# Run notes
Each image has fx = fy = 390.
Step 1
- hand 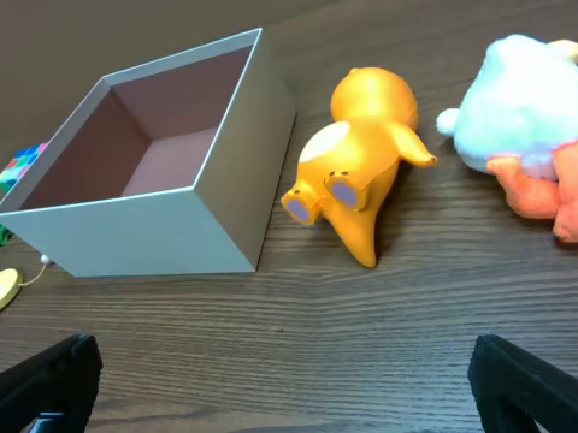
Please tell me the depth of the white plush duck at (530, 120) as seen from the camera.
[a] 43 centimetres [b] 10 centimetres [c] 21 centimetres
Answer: [c]
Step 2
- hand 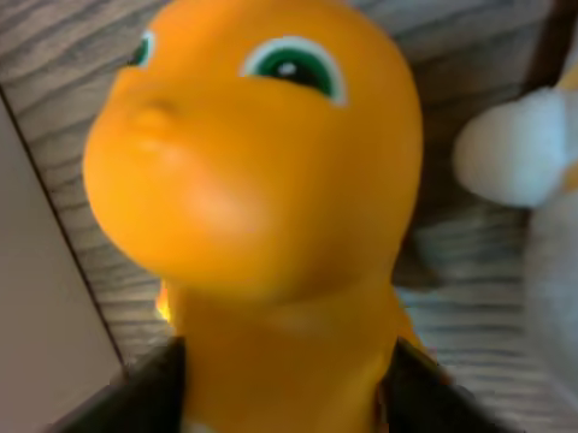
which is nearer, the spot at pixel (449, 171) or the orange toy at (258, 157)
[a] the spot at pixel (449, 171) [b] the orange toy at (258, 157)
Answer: [b]
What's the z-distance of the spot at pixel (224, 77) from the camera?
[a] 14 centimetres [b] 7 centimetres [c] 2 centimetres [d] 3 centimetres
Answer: [b]
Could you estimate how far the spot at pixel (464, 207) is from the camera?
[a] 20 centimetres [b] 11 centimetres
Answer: [b]
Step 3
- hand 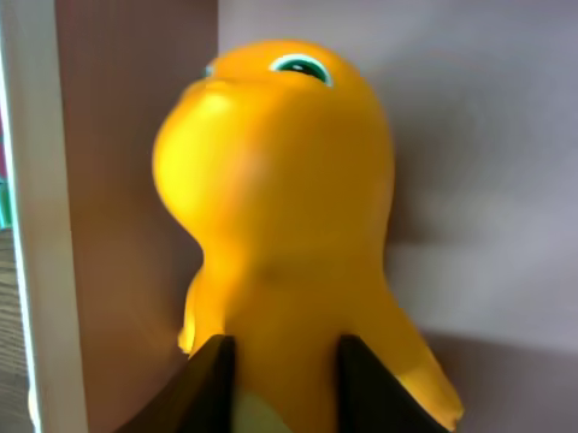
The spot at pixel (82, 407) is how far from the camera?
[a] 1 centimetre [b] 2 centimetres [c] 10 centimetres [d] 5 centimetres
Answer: [c]
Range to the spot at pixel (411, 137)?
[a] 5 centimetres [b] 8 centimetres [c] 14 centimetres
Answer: [c]
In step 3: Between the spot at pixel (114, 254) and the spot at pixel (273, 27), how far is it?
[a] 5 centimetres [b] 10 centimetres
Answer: [b]
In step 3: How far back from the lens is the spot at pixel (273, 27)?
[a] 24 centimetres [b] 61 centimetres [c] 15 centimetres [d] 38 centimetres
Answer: [c]
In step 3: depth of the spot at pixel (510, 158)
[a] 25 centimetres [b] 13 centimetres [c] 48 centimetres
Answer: [b]
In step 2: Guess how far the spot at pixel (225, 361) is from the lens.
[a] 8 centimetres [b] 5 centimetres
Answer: [a]
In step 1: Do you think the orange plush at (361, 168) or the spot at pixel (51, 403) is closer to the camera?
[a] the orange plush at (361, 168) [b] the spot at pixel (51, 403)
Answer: [b]
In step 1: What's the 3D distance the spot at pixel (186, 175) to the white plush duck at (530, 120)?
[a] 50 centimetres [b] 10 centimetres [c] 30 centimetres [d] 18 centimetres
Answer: [c]
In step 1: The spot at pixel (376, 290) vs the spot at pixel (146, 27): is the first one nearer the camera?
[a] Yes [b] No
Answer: [a]
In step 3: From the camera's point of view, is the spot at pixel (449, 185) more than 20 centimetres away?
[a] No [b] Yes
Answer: [a]
